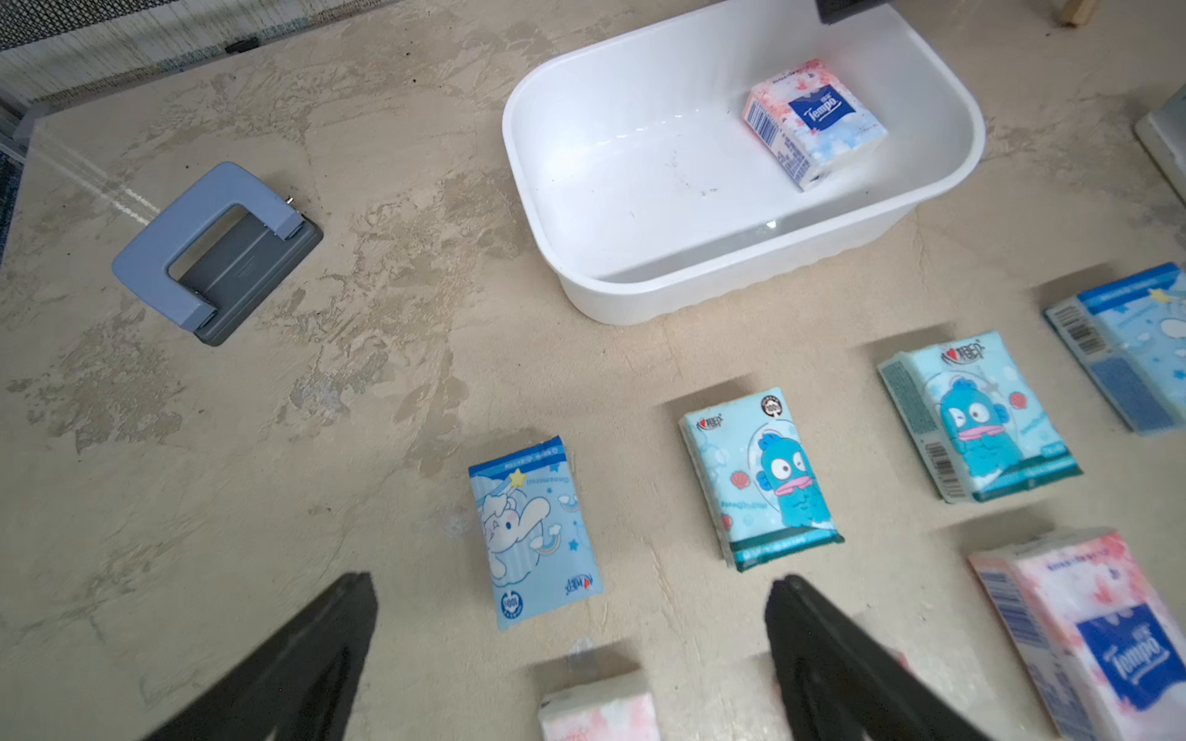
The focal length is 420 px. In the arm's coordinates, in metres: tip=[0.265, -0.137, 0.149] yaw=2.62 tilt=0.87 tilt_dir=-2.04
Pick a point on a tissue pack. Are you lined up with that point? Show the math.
Tissue pack: pixel (990, 443)
Going straight down, the gripper lands at: (590, 568)
Gap right in the image ≈ 0.190 m
Gap up in the image ≈ 0.049 m
Image right, in the arm's axes = (cos(yaw), sin(yaw)) = (cos(2.62), sin(2.62)) = (-0.867, 0.498)
Image up, in the arm's axes = (-sin(yaw), cos(yaw)) = (-0.498, -0.867)
Move = gap right · image right + gap up · image up = 0.190 · (-0.867, 0.498) + 0.049 · (-0.498, -0.867) = (-0.189, 0.052) m
New position = tip + move = (0.265, -0.137) + (-0.189, 0.052) = (0.076, -0.085) m
Length of the move = √((-0.189)² + 0.052²) = 0.196 m
Lined up (within 0.02 m)? 0.196 ≥ 0.02, so no
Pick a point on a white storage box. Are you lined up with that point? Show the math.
White storage box: pixel (669, 214)
Going straight down, the gripper lands at: (590, 568)
Gap right in the image ≈ 0.056 m
Gap up in the image ≈ 0.201 m
Image right, in the arm's axes = (cos(yaw), sin(yaw)) = (cos(2.62), sin(2.62)) = (-0.867, 0.498)
Image up, in the arm's axes = (-sin(yaw), cos(yaw)) = (-0.498, -0.867)
Move = gap right · image right + gap up · image up = 0.056 · (-0.867, 0.498) + 0.201 · (-0.498, -0.867) = (-0.149, -0.146) m
New position = tip + move = (0.265, -0.137) + (-0.149, -0.146) = (0.116, -0.283) m
Length of the move = √((-0.149)² + (-0.146)²) = 0.209 m
Lined up (within 0.02 m)? 0.209 ≥ 0.02, so no
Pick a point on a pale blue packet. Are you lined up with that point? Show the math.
Pale blue packet: pixel (545, 575)
Going straight down, the gripper lands at: (590, 568)
Gap right in the image ≈ -0.020 m
Gap up in the image ≈ -0.003 m
Image right, in the arm's axes = (cos(yaw), sin(yaw)) = (cos(2.62), sin(2.62)) = (-0.867, 0.498)
Image up, in the arm's axes = (-sin(yaw), cos(yaw)) = (-0.498, -0.867)
Move = gap right · image right + gap up · image up = -0.020 · (-0.867, 0.498) + (-0.003) · (-0.498, -0.867) = (0.019, -0.007) m
New position = tip + move = (0.265, -0.137) + (0.019, -0.007) = (0.284, -0.144) m
Length of the move = √(0.019² + (-0.007)²) = 0.02025 m
Lined up (within 0.02 m)? 0.02025 ≥ 0.02, so no
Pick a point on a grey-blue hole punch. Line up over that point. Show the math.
Grey-blue hole punch: pixel (207, 302)
Going straight down, the gripper lands at: (590, 568)
Gap right in the image ≈ -0.246 m
Gap up in the image ≈ 0.148 m
Image right, in the arm's axes = (cos(yaw), sin(yaw)) = (cos(2.62), sin(2.62)) = (-0.867, 0.498)
Image up, in the arm's axes = (-sin(yaw), cos(yaw)) = (-0.498, -0.867)
Move = gap right · image right + gap up · image up = -0.246 · (-0.867, 0.498) + 0.148 · (-0.498, -0.867) = (0.140, -0.251) m
New position = tip + move = (0.265, -0.137) + (0.140, -0.251) = (0.405, -0.388) m
Length of the move = √(0.140² + (-0.251)²) = 0.287 m
Already lined up (within 0.02 m)? 0.287 ≥ 0.02, so no
